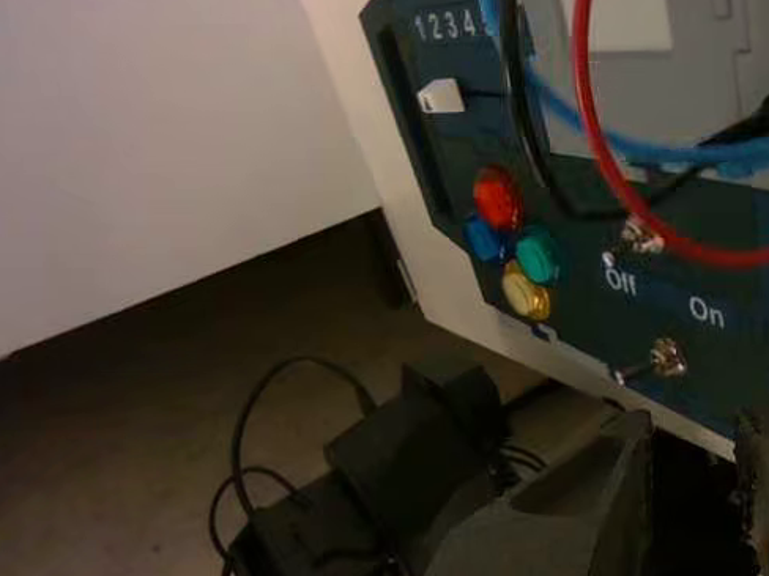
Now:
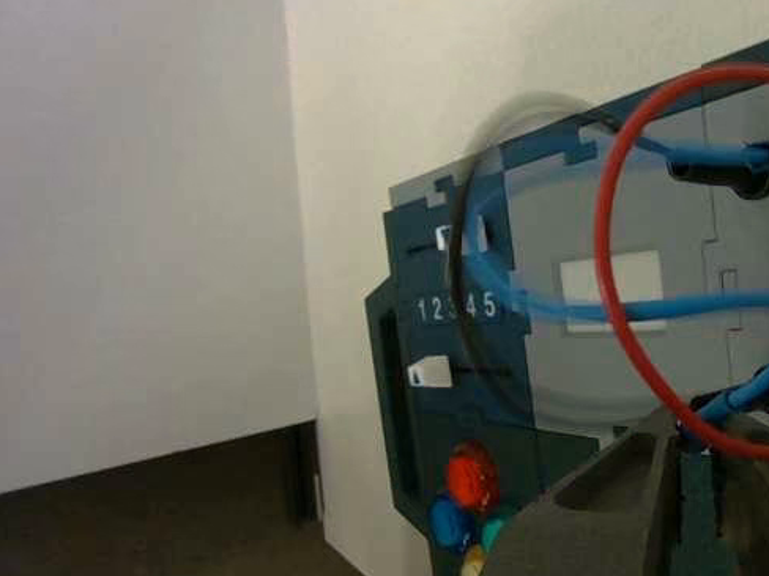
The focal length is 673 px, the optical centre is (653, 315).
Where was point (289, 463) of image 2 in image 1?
[371, 253]
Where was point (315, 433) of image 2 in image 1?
[385, 219]
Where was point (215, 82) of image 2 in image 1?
out of view
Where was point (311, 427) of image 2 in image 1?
[379, 214]
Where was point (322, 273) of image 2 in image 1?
[342, 49]
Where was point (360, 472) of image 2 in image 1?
[436, 242]
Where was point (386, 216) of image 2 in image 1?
out of view
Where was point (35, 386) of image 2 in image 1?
[123, 206]
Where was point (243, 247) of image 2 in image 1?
[259, 39]
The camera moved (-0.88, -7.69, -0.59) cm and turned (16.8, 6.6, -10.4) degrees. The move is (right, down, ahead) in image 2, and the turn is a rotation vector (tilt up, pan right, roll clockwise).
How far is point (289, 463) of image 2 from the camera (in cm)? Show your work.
In image 1: (371, 253)
Lens distortion: small
Corrected for the turn = (371, 253) rotated by (-16.8, -6.6, 10.4) degrees = (272, 392)
Shift in y = 392 - 463 = -71 px
Pixels from centre = 392 - 315 = 77 px
Depth = (focal length * move down - pixels from centre * move ahead) / shift = (673 * (-7.69) - 77 * (-0.59)) / (-71) = (-5175.37 - (-45.43)) / (-71) = -5129.94 / (-71) = 72.3 cm
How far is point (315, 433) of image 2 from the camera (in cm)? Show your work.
In image 1: (385, 219)
Lens distortion: small
Corrected for the turn = (385, 219) rotated by (-16.8, -6.6, 10.4) degrees = (298, 361)
Shift in y = 361 - 433 = -72 px
Pixels from centre = 361 - 315 = 46 px
Depth = (focal length * move down - pixels from centre * move ahead) / shift = (673 * (-7.69) - 46 * (-0.59)) / (-72) = (-5175.37 - (-27.14)) / (-72) = -5148.23 / (-72) = 71.5 cm
